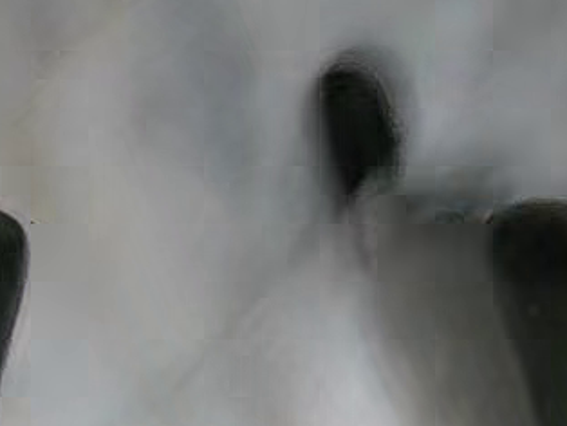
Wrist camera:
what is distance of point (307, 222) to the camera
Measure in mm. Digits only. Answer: 627
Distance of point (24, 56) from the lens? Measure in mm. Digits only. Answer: 605
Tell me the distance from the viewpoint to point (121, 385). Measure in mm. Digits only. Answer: 646
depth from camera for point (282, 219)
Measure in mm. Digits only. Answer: 626
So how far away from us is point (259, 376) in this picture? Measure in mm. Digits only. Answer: 647
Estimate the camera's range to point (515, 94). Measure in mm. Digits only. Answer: 618
